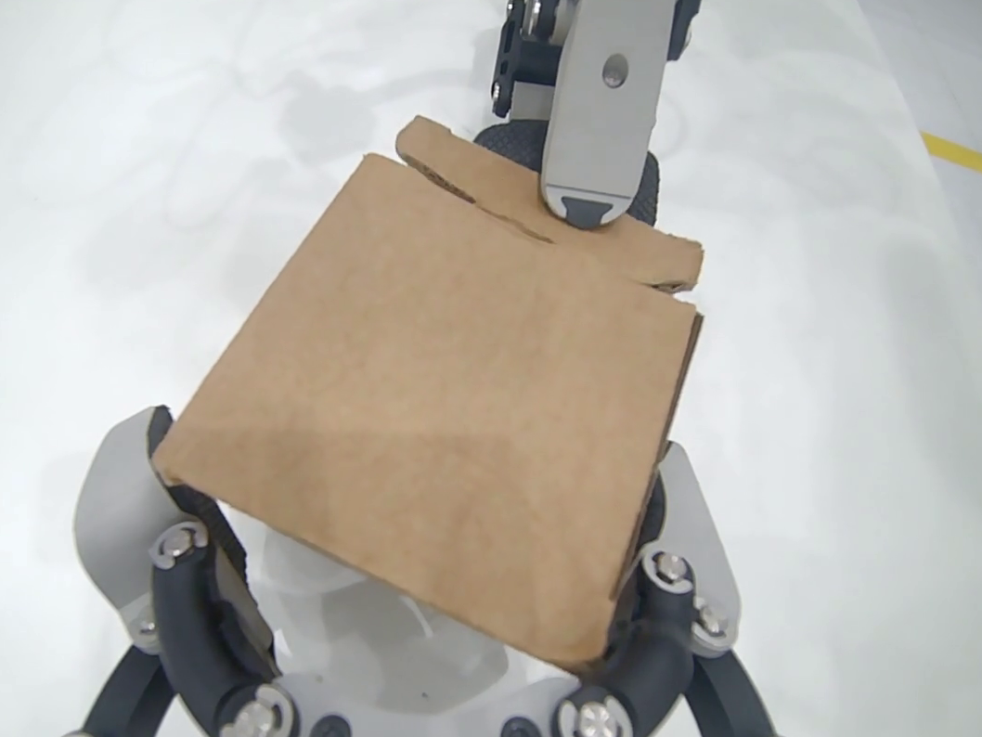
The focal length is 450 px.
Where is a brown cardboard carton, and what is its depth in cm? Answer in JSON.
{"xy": [459, 390], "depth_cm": 8.2}
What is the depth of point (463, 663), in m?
0.141
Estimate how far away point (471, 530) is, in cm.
7.7
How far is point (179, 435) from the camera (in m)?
0.075
